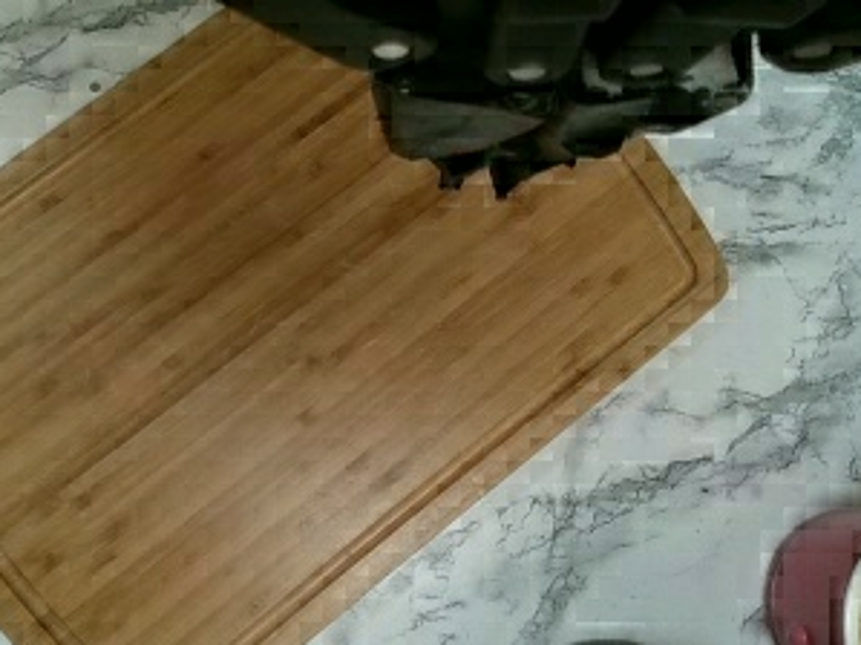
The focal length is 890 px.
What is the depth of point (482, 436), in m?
0.457
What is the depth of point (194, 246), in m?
0.473
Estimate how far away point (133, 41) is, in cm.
51.2
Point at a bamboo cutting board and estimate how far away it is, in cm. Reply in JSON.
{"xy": [214, 352], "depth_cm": 46.3}
